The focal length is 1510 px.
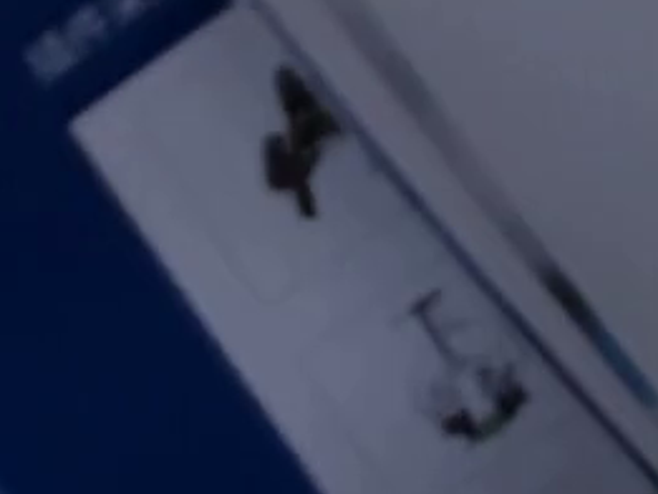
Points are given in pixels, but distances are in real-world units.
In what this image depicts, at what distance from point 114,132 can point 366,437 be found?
0.028 meters

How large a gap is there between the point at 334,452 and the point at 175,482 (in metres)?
0.011

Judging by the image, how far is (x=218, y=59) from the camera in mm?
100

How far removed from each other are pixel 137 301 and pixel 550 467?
32 millimetres

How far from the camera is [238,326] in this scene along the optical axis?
0.103 m

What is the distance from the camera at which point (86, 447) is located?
102mm

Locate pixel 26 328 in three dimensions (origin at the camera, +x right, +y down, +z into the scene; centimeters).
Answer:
(-2.0, 0.5, 9.9)

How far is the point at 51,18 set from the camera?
9.7cm

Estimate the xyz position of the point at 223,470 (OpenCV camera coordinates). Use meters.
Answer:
(-0.007, 0.016, 0.104)

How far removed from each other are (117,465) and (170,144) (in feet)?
0.073

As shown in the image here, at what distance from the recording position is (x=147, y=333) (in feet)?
0.334

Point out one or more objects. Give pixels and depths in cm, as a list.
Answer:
- book (185, 452): 10.3 cm

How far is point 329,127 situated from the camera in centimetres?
10.3

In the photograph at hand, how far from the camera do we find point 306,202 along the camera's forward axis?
0.338ft

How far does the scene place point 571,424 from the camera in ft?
0.358
